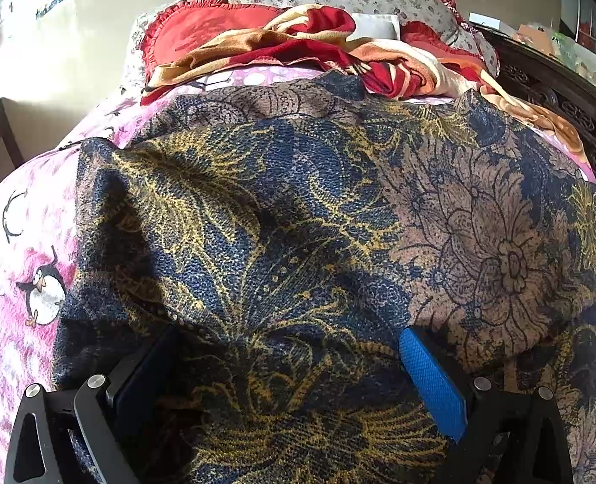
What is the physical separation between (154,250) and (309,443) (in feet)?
0.328

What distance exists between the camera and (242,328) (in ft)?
0.323

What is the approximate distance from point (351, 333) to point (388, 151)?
0.312 feet

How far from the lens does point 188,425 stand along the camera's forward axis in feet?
0.242

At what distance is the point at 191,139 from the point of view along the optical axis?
4.66 inches

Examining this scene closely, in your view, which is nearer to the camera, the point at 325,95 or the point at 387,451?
the point at 387,451

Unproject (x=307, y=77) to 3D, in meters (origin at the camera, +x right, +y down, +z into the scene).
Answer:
(0.010, -0.147, 0.205)

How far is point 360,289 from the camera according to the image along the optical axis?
114mm

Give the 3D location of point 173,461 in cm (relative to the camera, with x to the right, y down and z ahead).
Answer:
(-4.2, 7.5, 6.0)

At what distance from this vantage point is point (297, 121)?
4.90 inches

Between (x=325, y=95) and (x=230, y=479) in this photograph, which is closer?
(x=230, y=479)

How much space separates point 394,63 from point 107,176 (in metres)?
0.276

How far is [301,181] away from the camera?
0.405 ft

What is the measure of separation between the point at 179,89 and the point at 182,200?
16.1cm

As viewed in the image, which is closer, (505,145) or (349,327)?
(349,327)

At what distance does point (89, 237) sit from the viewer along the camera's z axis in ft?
0.315

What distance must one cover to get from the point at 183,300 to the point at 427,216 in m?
0.122

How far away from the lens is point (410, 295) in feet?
0.372

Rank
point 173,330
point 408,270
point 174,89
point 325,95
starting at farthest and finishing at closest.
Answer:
point 174,89
point 325,95
point 408,270
point 173,330

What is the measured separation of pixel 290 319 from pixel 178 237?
58mm

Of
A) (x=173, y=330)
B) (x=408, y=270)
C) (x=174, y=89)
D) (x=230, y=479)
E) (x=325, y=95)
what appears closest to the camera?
(x=230, y=479)

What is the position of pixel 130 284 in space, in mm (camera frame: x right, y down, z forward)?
(-74, 18, 99)

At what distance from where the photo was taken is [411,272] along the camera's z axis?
116 mm
